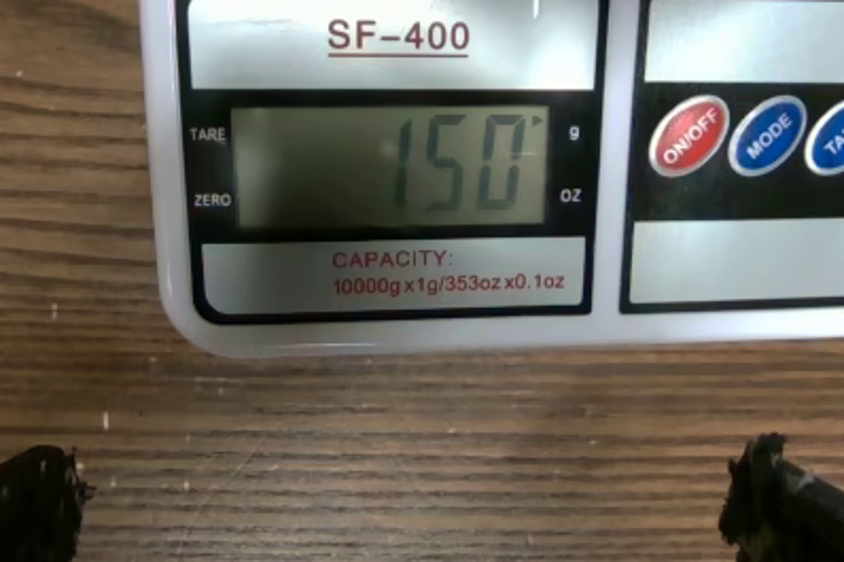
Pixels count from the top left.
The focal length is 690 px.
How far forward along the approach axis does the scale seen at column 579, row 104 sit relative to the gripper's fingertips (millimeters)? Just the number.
42
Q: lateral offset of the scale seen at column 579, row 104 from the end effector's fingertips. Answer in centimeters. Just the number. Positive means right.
2.8
